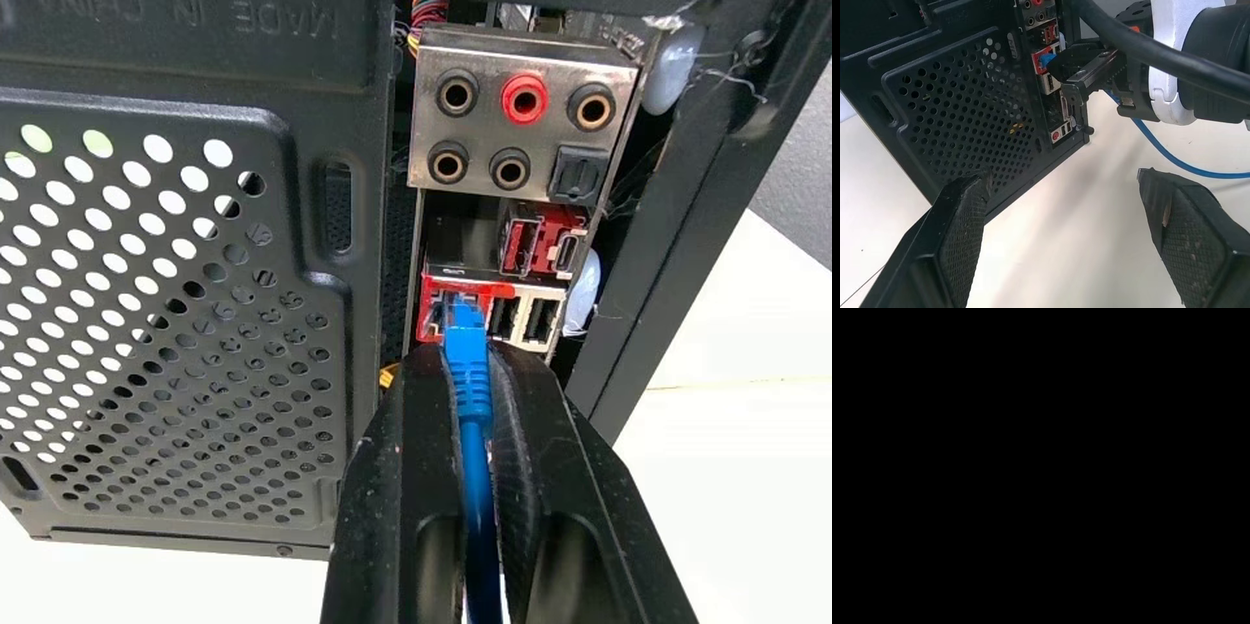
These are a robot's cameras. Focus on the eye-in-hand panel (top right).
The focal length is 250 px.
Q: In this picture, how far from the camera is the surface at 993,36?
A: Approx. 177 mm.
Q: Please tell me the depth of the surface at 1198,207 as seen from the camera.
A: Approx. 65 mm.
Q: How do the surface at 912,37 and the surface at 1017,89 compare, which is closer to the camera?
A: The surface at 912,37.
